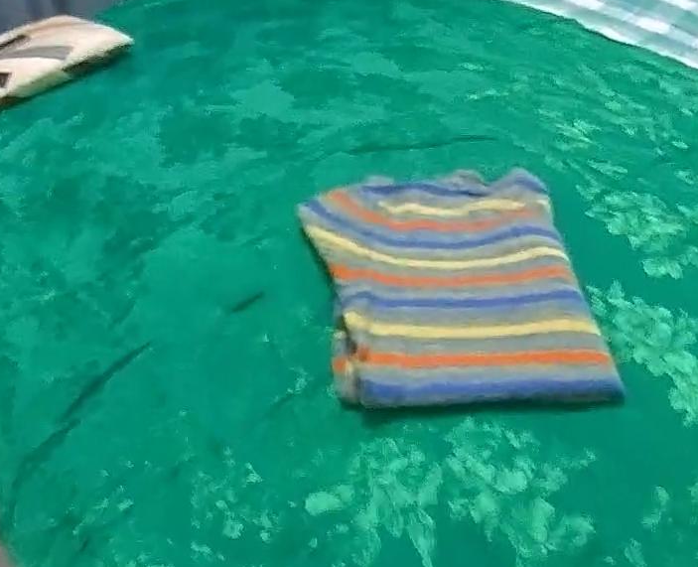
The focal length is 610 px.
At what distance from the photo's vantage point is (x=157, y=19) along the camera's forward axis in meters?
1.206

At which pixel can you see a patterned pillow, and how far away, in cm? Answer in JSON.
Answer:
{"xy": [20, 71], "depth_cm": 90.7}

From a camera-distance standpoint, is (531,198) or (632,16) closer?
(531,198)

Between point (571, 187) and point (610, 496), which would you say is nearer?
point (610, 496)

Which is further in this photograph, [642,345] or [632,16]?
[632,16]

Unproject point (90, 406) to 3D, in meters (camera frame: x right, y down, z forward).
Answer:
(-0.169, 0.076, 0.372)

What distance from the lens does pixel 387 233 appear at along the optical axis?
1.664ft

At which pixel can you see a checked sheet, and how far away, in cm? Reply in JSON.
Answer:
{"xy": [675, 6], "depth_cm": 120.4}

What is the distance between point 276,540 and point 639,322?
1.018ft

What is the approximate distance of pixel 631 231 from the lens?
51.8cm

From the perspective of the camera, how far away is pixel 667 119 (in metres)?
0.746

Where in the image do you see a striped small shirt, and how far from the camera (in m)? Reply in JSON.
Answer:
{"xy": [463, 295], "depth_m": 0.445}

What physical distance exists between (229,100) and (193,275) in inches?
14.82

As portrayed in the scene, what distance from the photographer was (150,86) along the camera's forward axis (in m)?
0.848

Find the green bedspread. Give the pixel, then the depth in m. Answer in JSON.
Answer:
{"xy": [239, 532], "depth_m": 0.300}

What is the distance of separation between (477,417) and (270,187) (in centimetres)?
31.7

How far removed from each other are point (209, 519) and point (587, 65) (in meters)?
0.907

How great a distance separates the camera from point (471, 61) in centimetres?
87.5

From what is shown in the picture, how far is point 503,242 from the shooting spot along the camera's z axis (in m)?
0.497

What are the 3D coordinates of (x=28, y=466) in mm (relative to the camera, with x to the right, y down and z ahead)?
(-204, 110, 340)

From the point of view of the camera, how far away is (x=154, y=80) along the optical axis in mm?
874
